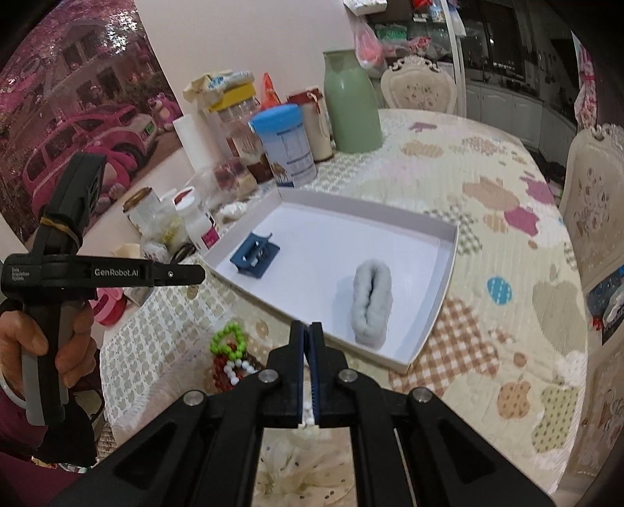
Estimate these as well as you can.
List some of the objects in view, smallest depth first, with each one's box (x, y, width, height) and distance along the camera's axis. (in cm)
- green bead bracelet: [210, 323, 37, 37]; 27.4 cm
- blue hair claw clip: [230, 233, 50, 45]; 34.3 cm
- white cardboard tray: [204, 188, 253, 185]; 36.6 cm
- white bottle: [173, 186, 46, 68]; 39.0 cm
- can with blue lid: [250, 105, 67, 82]; 40.7 cm
- jar with yellow lid: [209, 83, 64, 101]; 44.3 cm
- green pitcher: [324, 50, 59, 103]; 44.9 cm
- white ornate chair: [381, 55, 76, 59]; 98.5 cm

